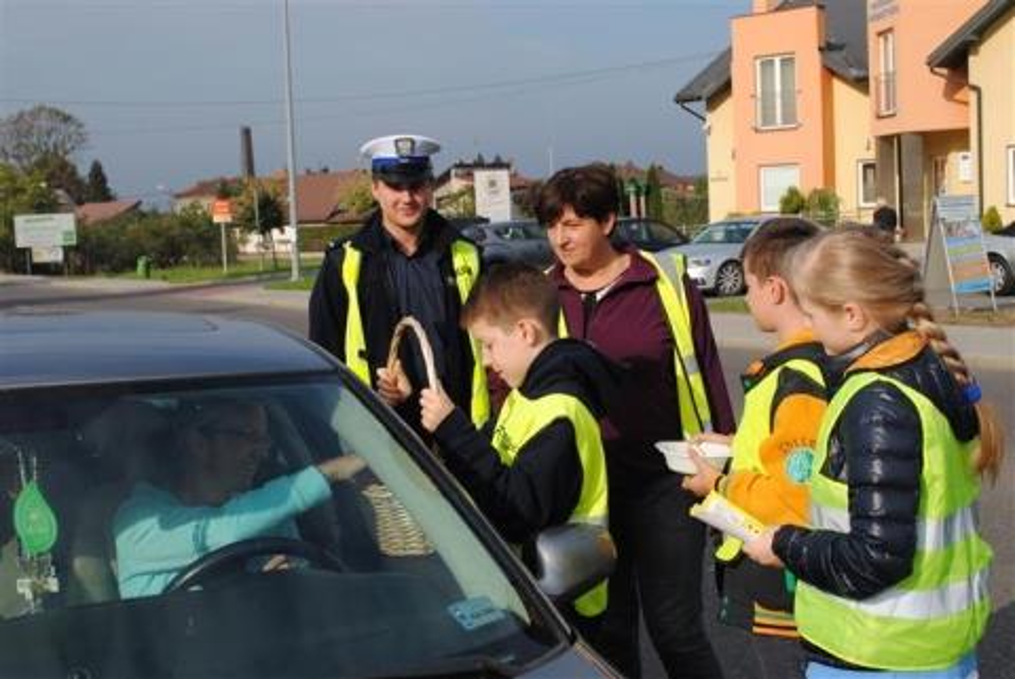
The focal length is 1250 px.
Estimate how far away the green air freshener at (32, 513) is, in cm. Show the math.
Edge pixels: (24, 482), (49, 551)
Actual span: about 14.4 cm
Span in the image = sqrt((49 - 24)^2 + (551 - 482)^2) = 73 px
Depth = focal length * actual span / span in the image = 1250 * 14.4 / 73 = 246.6 cm
